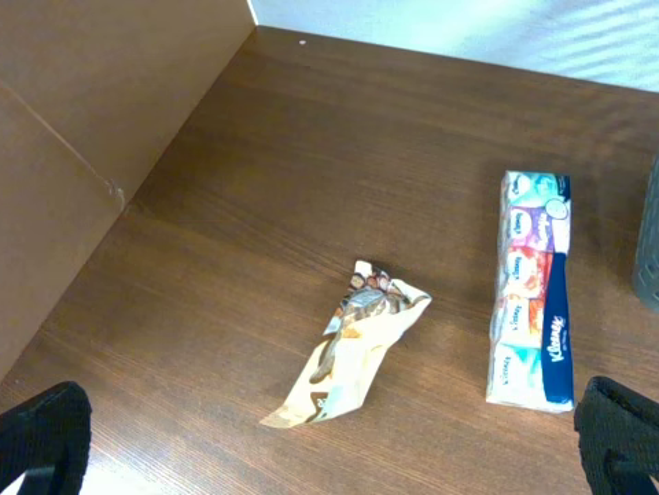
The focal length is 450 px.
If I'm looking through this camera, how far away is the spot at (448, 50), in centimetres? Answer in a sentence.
The range from the camera to the spot at (448, 50) is 70.3 cm.

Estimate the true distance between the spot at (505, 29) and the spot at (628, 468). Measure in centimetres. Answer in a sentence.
A straight line from the spot at (505, 29) to the spot at (628, 468) would be 68.6 cm long.

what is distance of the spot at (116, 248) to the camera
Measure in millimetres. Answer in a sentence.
The distance from the camera to the spot at (116, 248) is 655 mm.

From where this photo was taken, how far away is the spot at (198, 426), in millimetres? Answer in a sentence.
In camera coordinates, the spot at (198, 426) has a depth of 514 mm.

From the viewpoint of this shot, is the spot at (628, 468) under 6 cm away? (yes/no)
No

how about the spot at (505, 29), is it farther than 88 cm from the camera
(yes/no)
No

